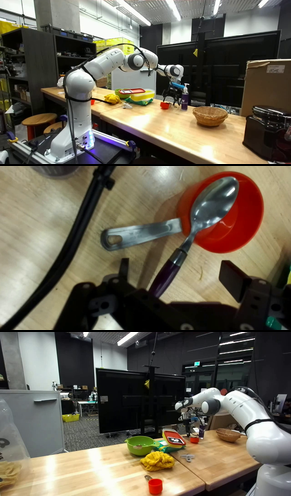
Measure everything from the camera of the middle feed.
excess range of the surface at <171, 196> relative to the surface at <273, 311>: 0.064 meters
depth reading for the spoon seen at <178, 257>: 0.149 meters
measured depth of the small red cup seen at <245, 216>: 0.171 meters
